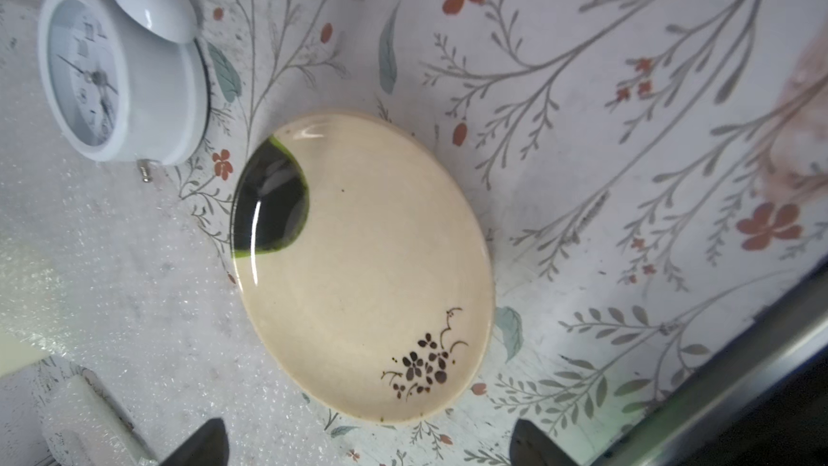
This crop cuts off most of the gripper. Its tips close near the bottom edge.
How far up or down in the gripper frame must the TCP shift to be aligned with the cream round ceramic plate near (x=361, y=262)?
Looks like 0.9 centimeters up.
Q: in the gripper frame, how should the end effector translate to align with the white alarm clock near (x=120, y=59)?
Correction is 12.2 centimeters left and 9.9 centimeters up.
